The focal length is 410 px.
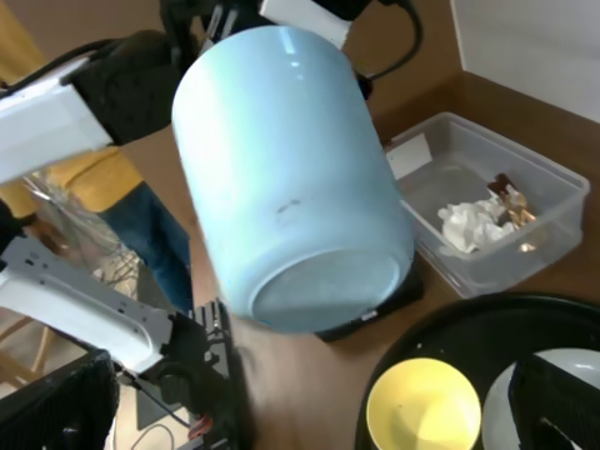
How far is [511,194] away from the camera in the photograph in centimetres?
61.6

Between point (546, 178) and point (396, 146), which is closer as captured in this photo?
point (546, 178)

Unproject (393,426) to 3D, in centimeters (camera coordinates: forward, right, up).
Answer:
(46.7, 10.8, -23.4)

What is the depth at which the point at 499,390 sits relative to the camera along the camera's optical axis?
17.50 inches

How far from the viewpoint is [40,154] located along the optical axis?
31.5cm

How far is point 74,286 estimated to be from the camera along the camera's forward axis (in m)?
0.435

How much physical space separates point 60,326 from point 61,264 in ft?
0.222

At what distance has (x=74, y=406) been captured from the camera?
0.257 feet

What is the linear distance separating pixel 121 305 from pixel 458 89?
0.894 m

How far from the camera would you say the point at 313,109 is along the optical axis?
0.405 ft

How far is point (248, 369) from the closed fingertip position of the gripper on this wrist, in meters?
0.574

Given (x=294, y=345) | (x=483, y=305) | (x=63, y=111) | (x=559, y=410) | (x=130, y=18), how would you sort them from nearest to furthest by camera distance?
(x=559, y=410) → (x=63, y=111) → (x=483, y=305) → (x=294, y=345) → (x=130, y=18)

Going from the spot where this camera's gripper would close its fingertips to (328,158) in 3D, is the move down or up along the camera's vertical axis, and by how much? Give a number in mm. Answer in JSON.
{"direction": "up", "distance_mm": 54}

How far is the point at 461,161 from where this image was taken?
756 mm

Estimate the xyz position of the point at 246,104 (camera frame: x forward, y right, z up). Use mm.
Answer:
(126, -16, 37)

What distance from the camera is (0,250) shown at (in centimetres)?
39.0

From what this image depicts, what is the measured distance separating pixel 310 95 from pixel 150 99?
19.9 centimetres

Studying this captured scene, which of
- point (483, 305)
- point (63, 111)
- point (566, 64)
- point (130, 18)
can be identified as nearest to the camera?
point (63, 111)

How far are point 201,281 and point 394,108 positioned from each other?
2.124ft

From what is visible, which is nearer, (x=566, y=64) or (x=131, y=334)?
(x=131, y=334)

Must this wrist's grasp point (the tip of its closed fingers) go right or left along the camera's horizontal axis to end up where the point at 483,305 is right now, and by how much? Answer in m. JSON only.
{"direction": "right", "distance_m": 0.241}

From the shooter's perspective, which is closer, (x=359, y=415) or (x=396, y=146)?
(x=359, y=415)

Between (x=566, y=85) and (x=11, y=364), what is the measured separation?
88.24 inches

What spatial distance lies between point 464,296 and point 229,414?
35.8cm

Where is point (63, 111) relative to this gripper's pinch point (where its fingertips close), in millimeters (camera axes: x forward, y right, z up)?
(199, -173, 116)

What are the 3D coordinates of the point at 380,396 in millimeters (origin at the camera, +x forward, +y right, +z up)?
(471, 94, -201)

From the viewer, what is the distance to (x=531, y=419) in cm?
8.3
